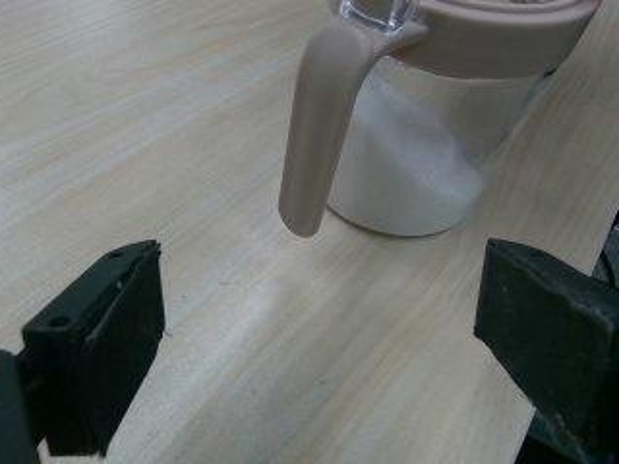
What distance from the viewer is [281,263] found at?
0.165 m

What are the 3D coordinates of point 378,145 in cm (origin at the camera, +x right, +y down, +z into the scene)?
(2.4, -3.1, 15.2)

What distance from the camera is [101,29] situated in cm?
26.0

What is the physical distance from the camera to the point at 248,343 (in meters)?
0.143

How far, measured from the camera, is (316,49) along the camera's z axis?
105 mm

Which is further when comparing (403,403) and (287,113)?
(287,113)

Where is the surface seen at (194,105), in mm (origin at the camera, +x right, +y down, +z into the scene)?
(-62, -68, 222)

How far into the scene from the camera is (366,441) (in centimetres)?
12.8

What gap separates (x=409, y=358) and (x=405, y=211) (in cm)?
5.8

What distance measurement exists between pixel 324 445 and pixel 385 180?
94 mm

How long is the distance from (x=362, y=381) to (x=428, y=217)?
74mm

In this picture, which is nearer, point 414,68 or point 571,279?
point 571,279

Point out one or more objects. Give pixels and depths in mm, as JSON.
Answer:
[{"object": "jar", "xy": [428, 145], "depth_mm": 149}, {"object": "pinkish handle", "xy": [318, 126], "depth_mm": 114}]

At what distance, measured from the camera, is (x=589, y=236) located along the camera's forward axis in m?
0.195

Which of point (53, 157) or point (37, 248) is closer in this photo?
point (37, 248)

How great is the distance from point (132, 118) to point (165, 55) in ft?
0.212

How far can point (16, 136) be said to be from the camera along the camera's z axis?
191mm

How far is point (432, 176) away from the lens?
161 millimetres
